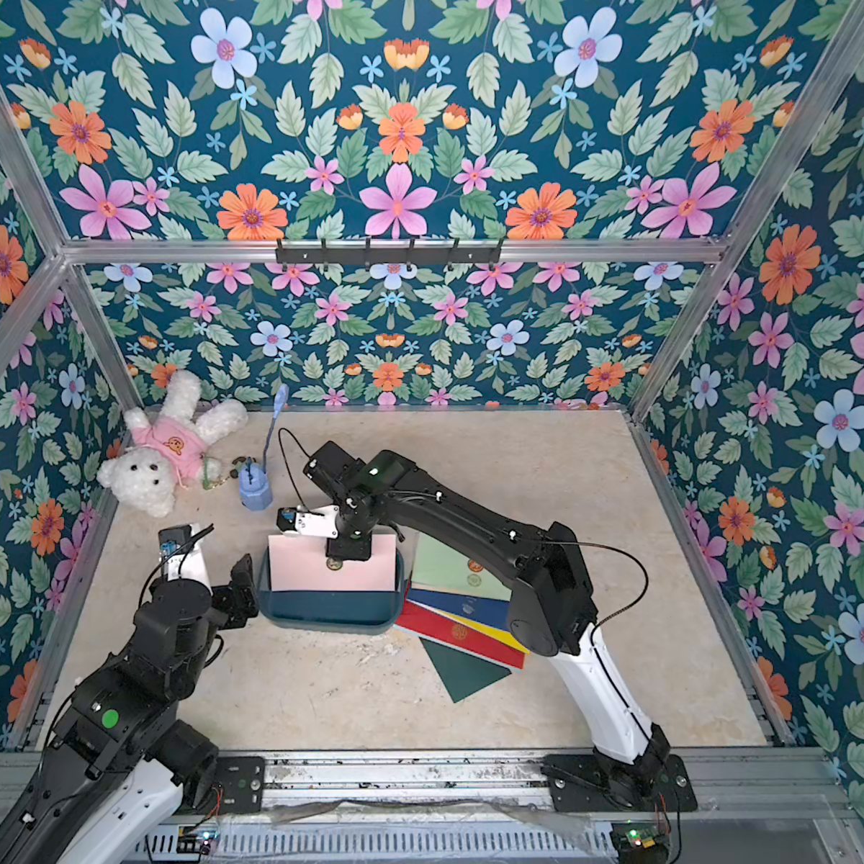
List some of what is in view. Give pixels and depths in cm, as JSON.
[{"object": "metal hook rail", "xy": [410, 255], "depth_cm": 93.2}, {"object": "dark green envelope", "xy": [461, 674], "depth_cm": 85.6}, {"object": "white teddy bear pink shirt", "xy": [168, 453], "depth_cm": 104.2}, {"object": "aluminium front rail", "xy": [312, 800], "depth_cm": 74.5}]
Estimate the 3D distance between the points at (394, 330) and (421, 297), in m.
0.10
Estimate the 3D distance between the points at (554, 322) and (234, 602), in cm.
85.0
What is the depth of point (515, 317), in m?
1.08
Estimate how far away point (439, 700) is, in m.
0.83
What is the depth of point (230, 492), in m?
1.07
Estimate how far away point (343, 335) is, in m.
1.11
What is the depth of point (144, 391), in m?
1.23
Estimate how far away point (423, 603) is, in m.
0.92
